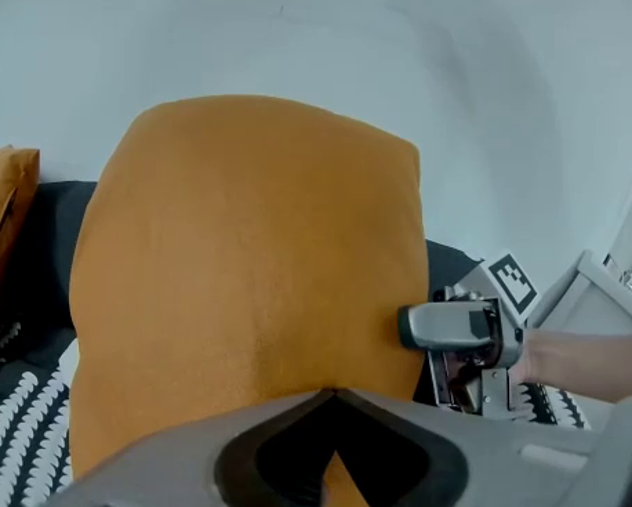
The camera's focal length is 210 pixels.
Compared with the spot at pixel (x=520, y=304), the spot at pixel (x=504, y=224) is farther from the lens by 204 mm.
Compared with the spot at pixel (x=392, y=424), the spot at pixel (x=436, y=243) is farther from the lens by 284 mm.
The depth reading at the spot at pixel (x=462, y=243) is 357 mm.
